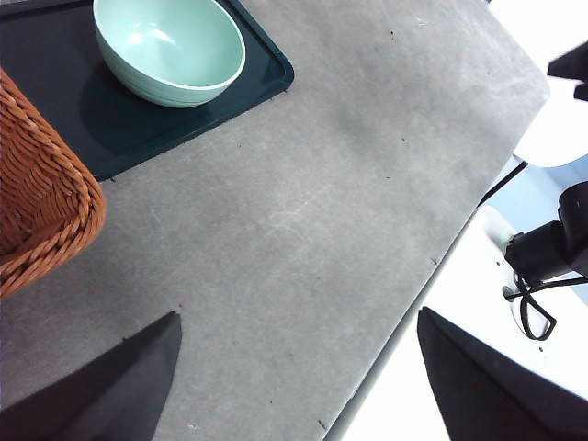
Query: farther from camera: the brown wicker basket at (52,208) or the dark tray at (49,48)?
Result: the dark tray
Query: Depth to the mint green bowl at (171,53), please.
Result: around 0.398 metres
